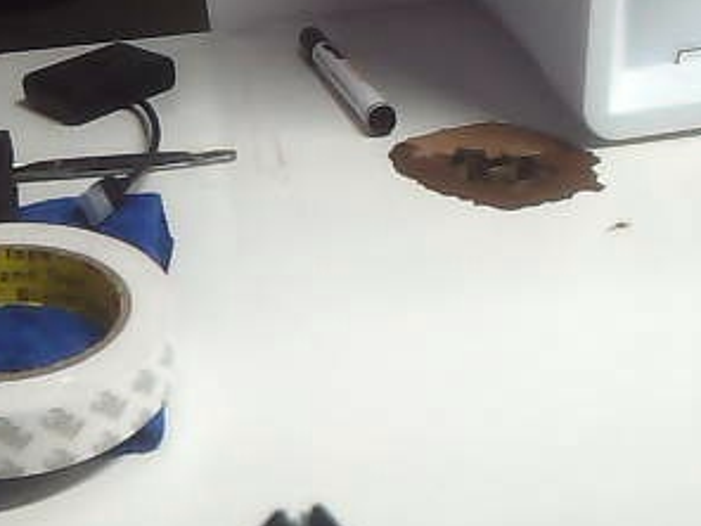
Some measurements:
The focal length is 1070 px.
- Is it the point at 536,266 or the point at 356,10 that's closer to the camera?
- The point at 536,266
- How far is the point at 536,266 from the point at 519,340 (m)?
- 0.05 m
- Depth of the point at 519,340 from the viewer (m)?
- 0.39 m
- From this vantage point, how far off is the point at 195,425 (m)?
- 0.36 m
- Quick sanity check: the point at 557,396 more than 0.2 m out from the camera? Reply YES or NO.
- YES
